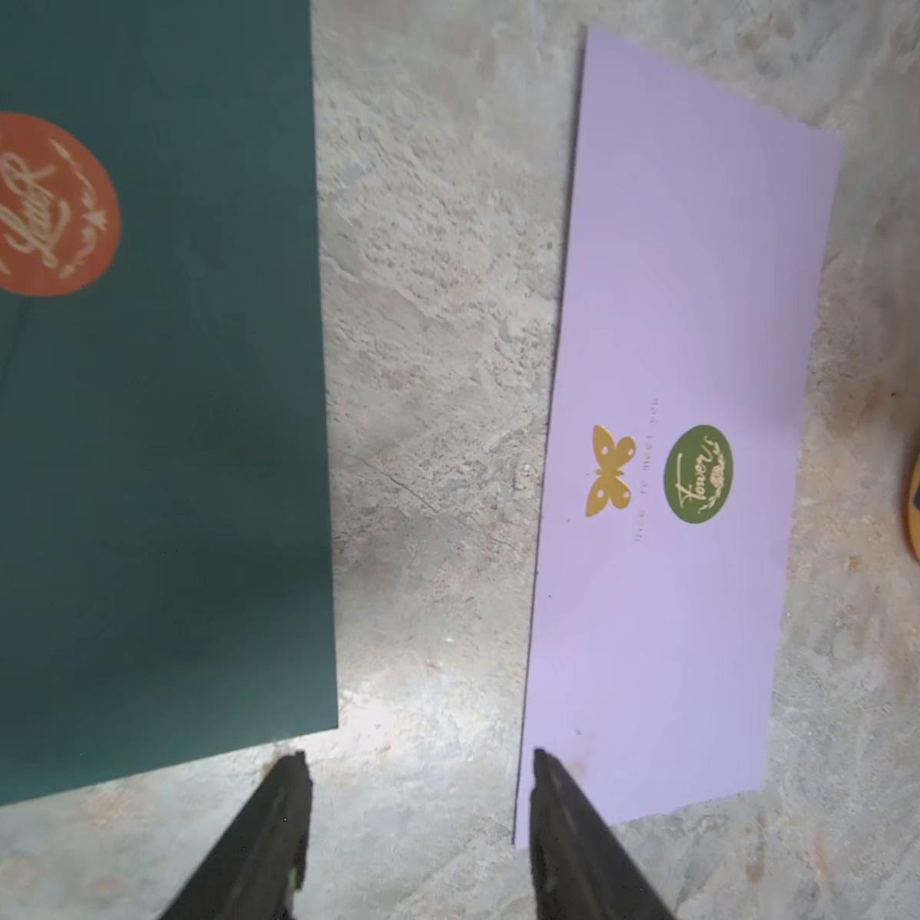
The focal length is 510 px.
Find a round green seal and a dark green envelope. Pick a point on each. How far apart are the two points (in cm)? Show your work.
Round green seal: pixel (700, 458), depth ~ 16.8 cm
Dark green envelope: pixel (113, 416), depth ~ 10.4 cm
Gap in the image plane ~ 15.3 cm
Depth gap = 16.8 - 10.4 = 6.4 cm
Straight-line distance = sqrt(gap in the image plane**2 + depth gap**2) = sqrt(15.3**2 + 6.4**2) = 16.6 cm
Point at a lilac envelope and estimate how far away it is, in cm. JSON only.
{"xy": [705, 183], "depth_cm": 15.6}
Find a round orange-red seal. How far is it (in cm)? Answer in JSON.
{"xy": [25, 208], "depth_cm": 9.4}
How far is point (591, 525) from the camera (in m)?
0.154
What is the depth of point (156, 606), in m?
0.111
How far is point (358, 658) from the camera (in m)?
0.131
